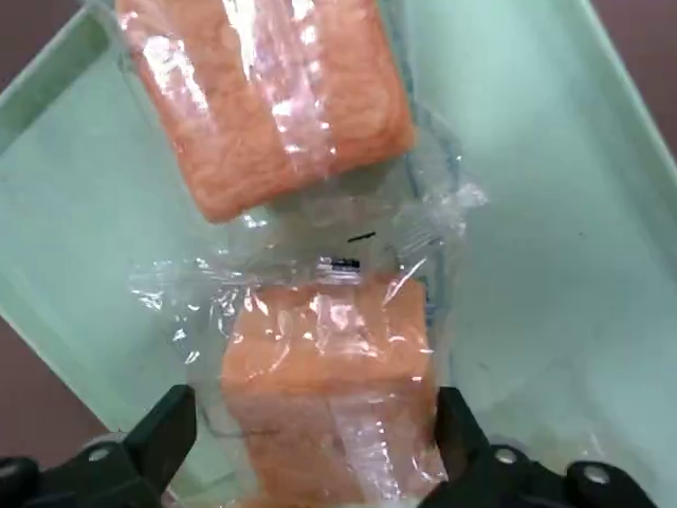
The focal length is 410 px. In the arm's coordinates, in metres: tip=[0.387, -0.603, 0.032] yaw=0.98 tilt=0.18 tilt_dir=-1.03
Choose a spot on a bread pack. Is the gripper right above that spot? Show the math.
Bread pack: pixel (329, 392)
Where the gripper would land: (318, 392)
Offset right in the image ≈ 0.007 m
Offset up in the image ≈ 0.019 m
Image right, in the arm's axes = (cos(yaw), sin(yaw)) = (cos(0.98), sin(0.98)) = (0.557, 0.830)
Image up, in the arm's axes = (-sin(yaw), cos(yaw)) = (-0.830, 0.557)
Move = offset right · image right + offset up · image up = 0.007 · (0.557, 0.830) + 0.019 · (-0.830, 0.557) = (-0.012, 0.016) m
New position = tip + move = (0.387, -0.603) + (-0.012, 0.016) = (0.375, -0.587) m
Distance to move = √((-0.012)² + 0.016²) = 0.02000 m
Lined up (within 0.02 m)? 0.02000 ≥ 0.02, so no
